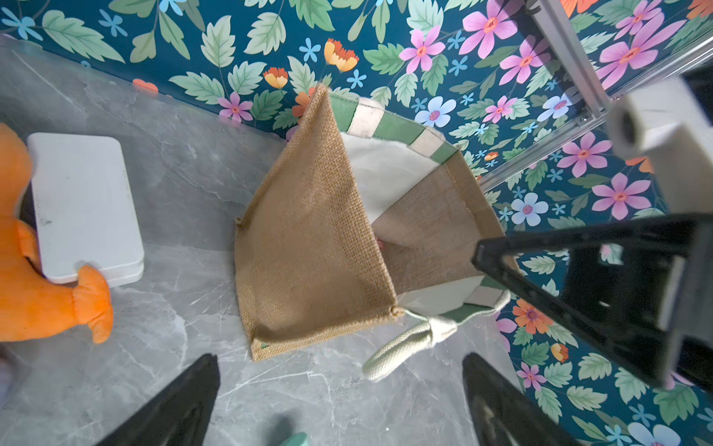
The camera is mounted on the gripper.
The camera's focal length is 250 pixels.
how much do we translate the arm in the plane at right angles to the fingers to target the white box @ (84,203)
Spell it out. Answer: left twenty-four centimetres, up zero centimetres
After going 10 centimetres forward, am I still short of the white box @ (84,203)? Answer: yes
